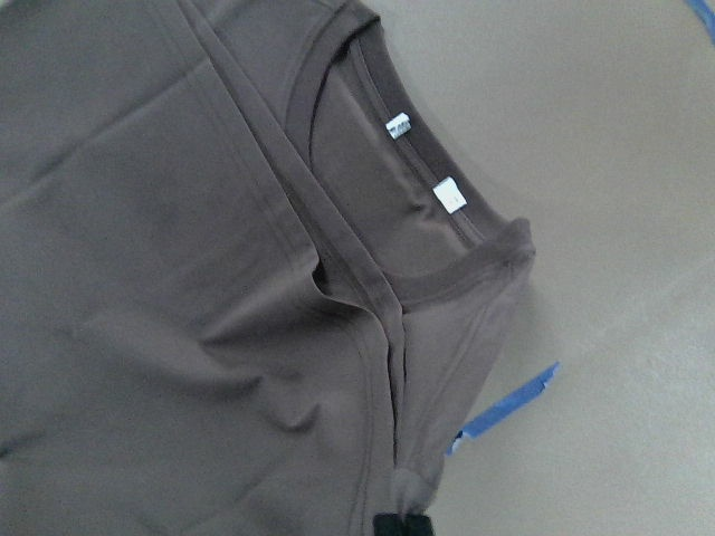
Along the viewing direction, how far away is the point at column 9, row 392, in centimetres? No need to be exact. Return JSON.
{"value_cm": 36}
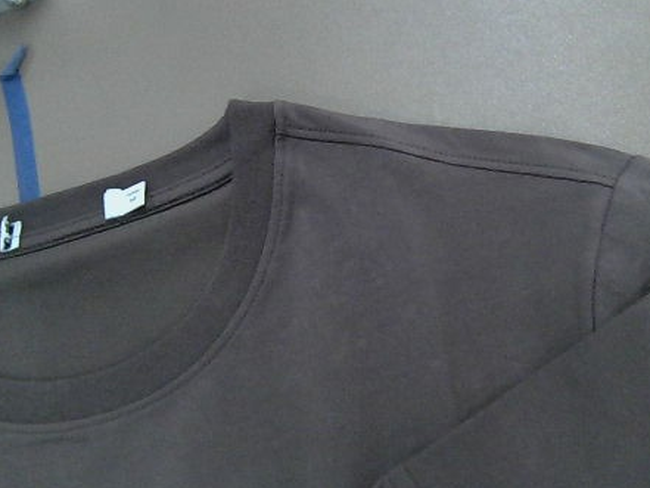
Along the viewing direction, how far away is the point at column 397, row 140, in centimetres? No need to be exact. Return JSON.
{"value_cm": 26}
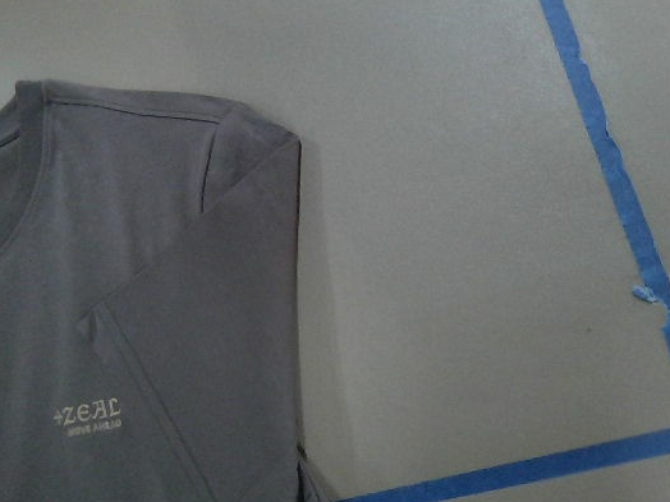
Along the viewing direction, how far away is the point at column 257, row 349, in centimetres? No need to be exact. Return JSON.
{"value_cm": 31}
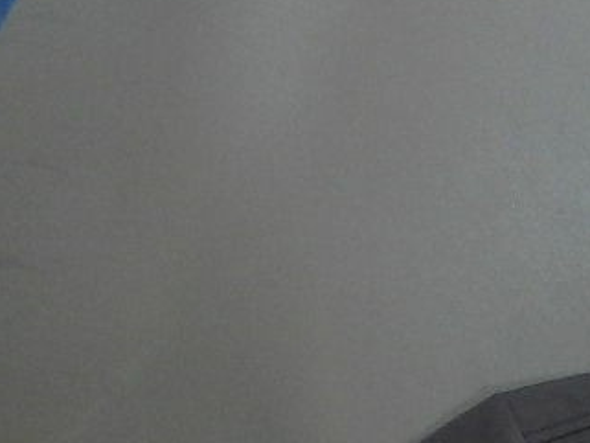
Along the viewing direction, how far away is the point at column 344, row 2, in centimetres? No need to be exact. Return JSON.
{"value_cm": 30}
